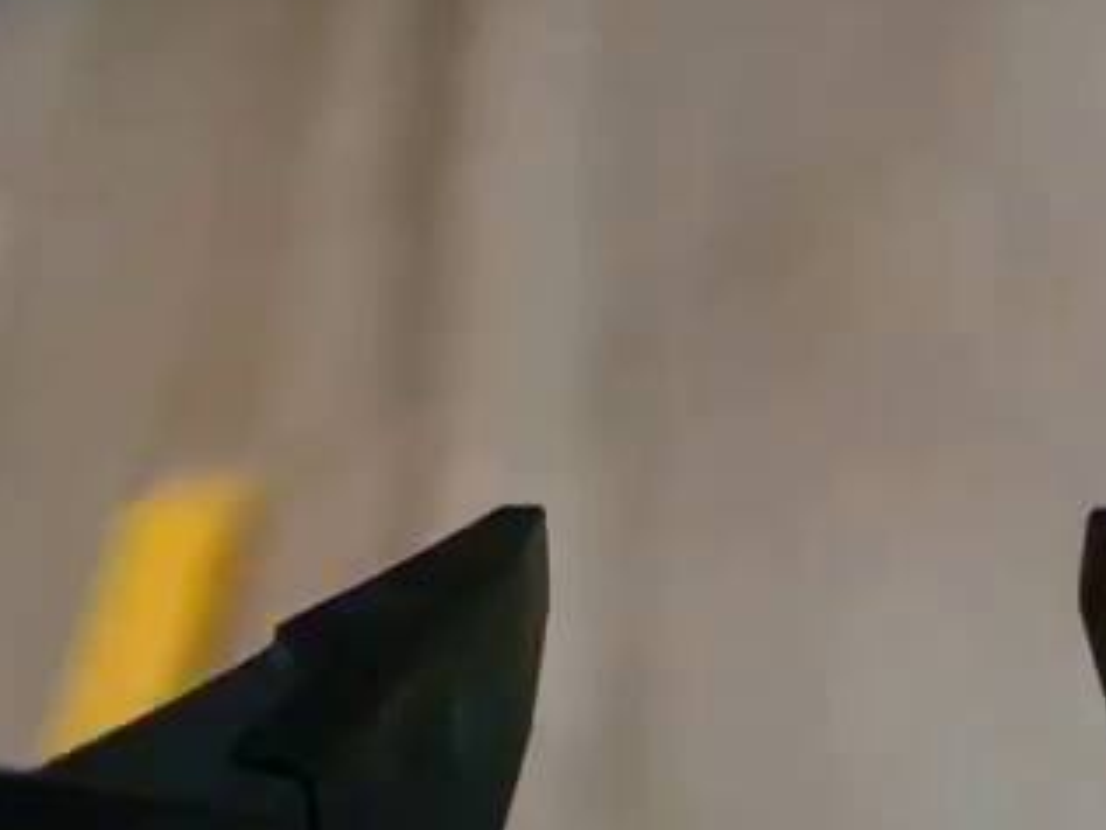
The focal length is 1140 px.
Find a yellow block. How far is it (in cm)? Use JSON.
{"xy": [148, 625], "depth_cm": 23.5}
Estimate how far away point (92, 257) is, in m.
0.31
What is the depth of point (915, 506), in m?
0.24
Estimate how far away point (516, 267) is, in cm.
28.8
